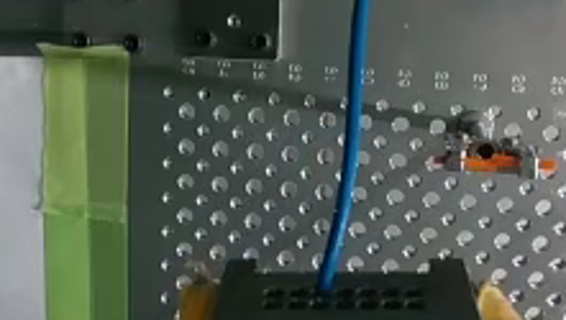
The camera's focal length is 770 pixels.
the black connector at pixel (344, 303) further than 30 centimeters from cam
no
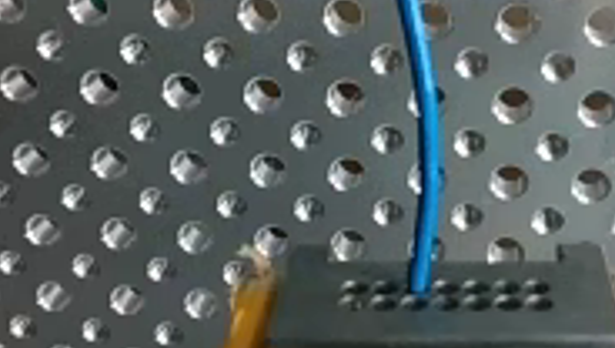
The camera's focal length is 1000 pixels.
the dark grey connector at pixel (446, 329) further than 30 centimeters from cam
no
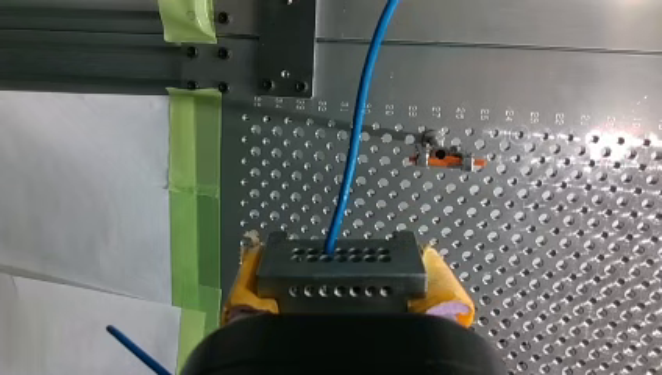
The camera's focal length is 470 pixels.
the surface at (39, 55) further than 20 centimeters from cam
yes
